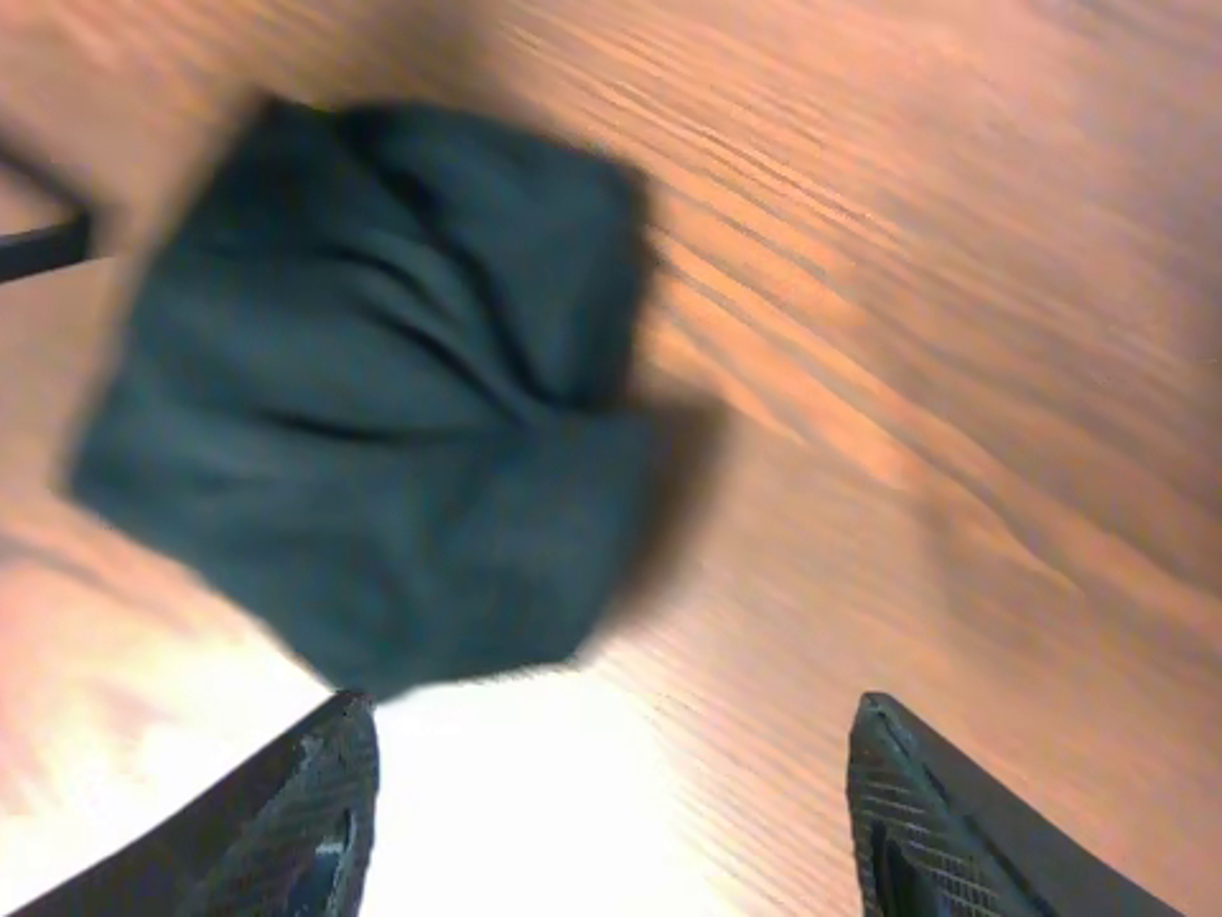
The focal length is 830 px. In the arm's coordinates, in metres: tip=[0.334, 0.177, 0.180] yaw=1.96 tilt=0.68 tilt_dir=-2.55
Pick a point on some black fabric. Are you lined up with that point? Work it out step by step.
Black fabric: pixel (362, 444)
Going straight down, the gripper lands at: (707, 689)
Error right in the picture ≈ -0.106 m
Error up in the picture ≈ 0.076 m
Picture right, in the arm's axes = (cos(yaw), sin(yaw)) = (cos(1.96), sin(1.96)) = (-0.379, 0.925)
Picture up, in the arm's axes = (-sin(yaw), cos(yaw)) = (-0.925, -0.379)
Move = error right · picture right + error up · picture up = -0.106 · (-0.379, 0.925) + 0.076 · (-0.925, -0.379) = (-0.030, -0.127) m
Target = tip + move = (0.334, 0.177) + (-0.030, -0.127) = (0.304, 0.050) m
Distance to move = √((-0.030)² + (-0.127)²) = 0.130 m
Lined up (within 0.02 m)? 0.130 ≥ 0.02, so no
